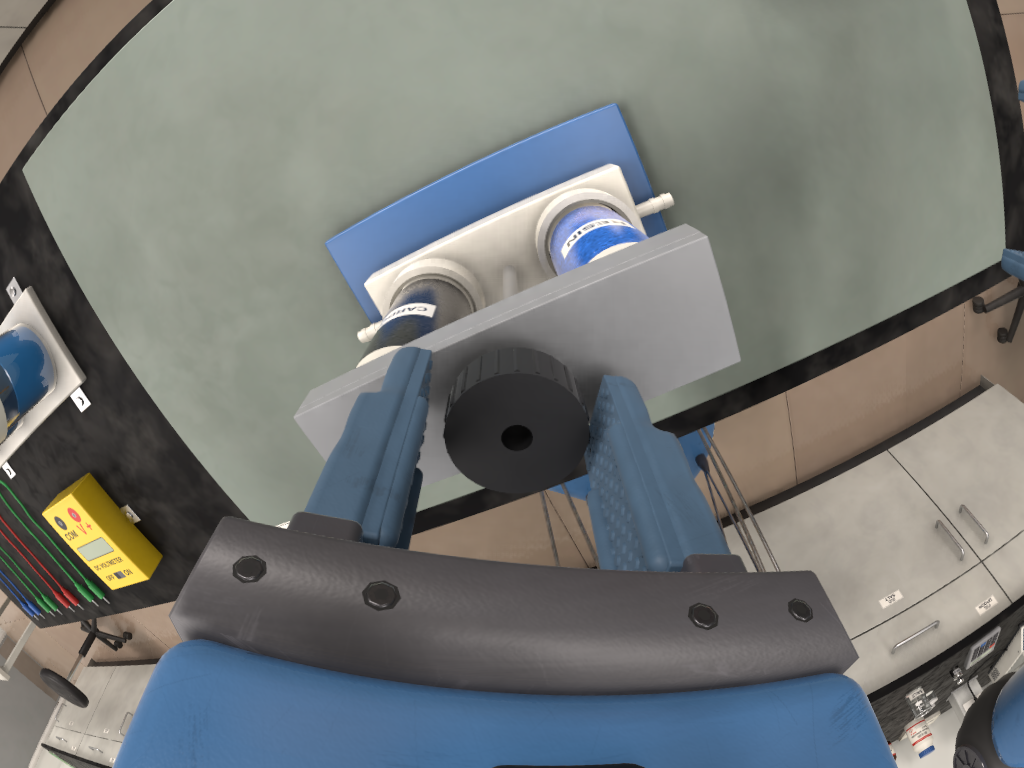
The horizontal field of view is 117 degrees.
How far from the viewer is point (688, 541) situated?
0.088 meters

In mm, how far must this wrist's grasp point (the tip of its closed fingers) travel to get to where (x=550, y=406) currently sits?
23

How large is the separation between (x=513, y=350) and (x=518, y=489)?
41 millimetres

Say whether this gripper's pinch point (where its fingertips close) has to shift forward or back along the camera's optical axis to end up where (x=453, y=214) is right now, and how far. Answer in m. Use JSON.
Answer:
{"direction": "forward", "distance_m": 0.136}

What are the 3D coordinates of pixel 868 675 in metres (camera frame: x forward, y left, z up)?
(0.861, -0.870, -0.711)

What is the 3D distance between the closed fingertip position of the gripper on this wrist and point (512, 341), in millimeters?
19

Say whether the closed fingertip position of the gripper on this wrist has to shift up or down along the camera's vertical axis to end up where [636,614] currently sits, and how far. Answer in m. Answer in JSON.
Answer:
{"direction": "down", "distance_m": 0.025}

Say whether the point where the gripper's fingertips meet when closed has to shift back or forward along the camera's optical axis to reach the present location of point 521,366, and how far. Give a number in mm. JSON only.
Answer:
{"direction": "back", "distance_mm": 22}

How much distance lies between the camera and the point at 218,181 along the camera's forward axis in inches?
11.12

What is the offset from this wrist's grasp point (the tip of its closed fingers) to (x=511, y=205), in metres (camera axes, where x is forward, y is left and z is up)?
(0.132, 0.000, 0.111)

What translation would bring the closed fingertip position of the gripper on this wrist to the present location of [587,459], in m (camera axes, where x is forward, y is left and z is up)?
(0.000, -0.023, -0.018)

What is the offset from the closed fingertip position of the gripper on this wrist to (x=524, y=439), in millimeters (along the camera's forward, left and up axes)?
(-10, -4, -10)

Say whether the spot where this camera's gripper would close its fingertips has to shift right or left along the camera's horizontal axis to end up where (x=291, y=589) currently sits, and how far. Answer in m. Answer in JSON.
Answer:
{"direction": "left", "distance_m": 0.027}

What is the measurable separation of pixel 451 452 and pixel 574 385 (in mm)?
39

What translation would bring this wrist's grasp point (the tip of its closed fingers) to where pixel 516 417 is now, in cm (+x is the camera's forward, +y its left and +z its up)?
(-1.9, -0.1, -0.3)

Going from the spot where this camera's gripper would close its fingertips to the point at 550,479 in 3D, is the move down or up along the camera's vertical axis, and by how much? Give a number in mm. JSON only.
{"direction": "down", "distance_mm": 22}

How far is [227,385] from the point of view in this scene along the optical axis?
0.357m

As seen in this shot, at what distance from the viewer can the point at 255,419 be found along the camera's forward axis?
0.372 meters

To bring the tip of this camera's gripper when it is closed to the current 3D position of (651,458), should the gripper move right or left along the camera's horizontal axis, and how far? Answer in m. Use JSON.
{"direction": "right", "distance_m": 0.032}

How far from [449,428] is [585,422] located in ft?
0.121
